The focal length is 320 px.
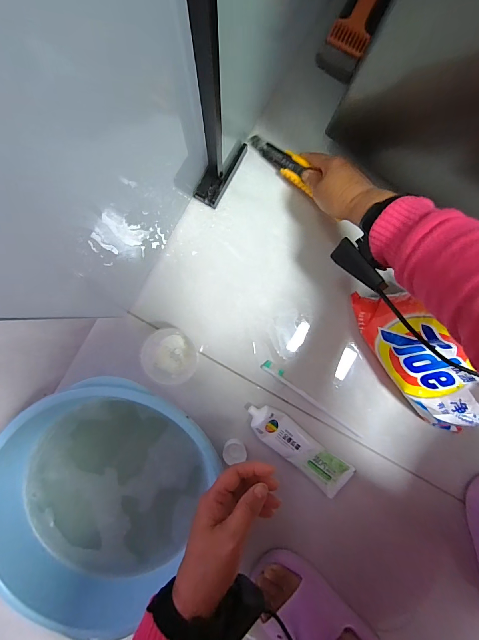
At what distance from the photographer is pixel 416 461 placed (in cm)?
48.9

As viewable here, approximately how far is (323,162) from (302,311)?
0.672 feet

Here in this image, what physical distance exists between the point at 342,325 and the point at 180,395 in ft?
0.87

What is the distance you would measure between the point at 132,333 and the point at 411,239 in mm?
374

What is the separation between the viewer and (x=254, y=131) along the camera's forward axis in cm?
47.1

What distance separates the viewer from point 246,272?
48.1 centimetres

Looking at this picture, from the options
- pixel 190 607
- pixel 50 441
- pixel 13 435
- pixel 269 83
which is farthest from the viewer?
pixel 269 83

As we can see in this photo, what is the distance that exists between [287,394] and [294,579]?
10.21 inches

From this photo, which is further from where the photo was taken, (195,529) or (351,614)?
(351,614)

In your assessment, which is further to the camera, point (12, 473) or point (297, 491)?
point (297, 491)

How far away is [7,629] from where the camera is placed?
1.639 feet

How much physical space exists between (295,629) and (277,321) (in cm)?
41.5

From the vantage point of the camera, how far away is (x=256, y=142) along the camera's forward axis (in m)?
0.47

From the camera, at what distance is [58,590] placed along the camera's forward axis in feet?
1.35

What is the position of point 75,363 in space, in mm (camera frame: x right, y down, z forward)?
(-240, 63, 469)

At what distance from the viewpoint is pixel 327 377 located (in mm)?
490

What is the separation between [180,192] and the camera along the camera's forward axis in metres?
0.47

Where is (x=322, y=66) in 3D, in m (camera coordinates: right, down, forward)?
(0.121, -0.368, 0.468)

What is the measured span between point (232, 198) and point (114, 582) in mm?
558

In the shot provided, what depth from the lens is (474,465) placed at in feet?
1.60

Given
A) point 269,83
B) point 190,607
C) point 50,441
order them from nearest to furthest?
1. point 190,607
2. point 50,441
3. point 269,83

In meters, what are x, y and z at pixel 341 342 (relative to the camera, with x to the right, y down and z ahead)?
(0.156, 0.034, 0.492)

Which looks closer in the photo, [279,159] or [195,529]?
[195,529]
